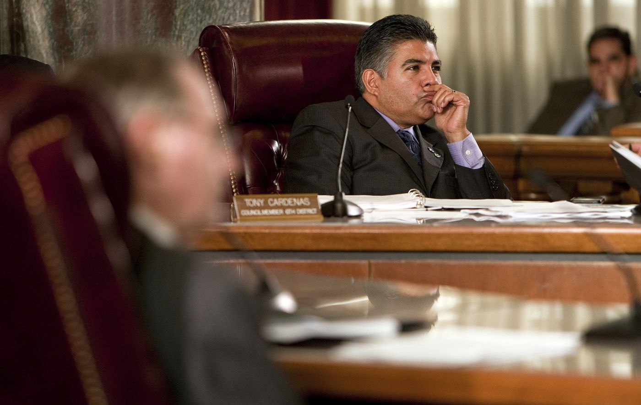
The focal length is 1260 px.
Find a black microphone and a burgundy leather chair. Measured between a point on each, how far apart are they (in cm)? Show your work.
Black microphone: pixel (338, 197), depth ≈ 230.1 cm
Burgundy leather chair: pixel (275, 85), depth ≈ 289.7 cm
Offset in the image plane ≈ 29.5 cm
Depth offset = 289.7 - 230.1 = 59.6 cm
Straight-line distance = √(offset in the image plane² + depth offset²) = √(29.5² + 59.6²) = 66.5 cm
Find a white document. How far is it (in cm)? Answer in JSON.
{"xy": [460, 347], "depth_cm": 153.6}
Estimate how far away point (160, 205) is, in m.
1.435
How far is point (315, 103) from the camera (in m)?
2.953
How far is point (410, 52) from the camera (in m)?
3.071
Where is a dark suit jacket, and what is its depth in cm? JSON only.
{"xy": [376, 158], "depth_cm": 291.4}
